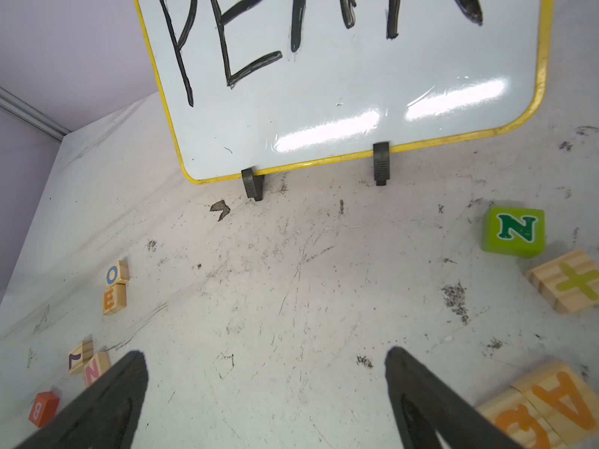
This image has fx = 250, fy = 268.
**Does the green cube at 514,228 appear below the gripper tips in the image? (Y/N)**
N.

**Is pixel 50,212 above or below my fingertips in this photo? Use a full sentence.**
In the photo, pixel 50,212 is above the fingertips.

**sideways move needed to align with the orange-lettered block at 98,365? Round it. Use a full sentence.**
The off-center distance of the orange-lettered block at 98,365 from the gripper centerline is 21 centimeters left.

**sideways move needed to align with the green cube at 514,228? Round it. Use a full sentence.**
The off-center distance of the green cube at 514,228 from the gripper centerline is 18 centimeters right.

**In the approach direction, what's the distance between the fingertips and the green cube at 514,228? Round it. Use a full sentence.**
In the gripper's forward direction, the gap from the tips to the green cube at 514,228 measures 10 centimeters.

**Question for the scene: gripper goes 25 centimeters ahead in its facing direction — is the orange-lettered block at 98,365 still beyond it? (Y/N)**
N.

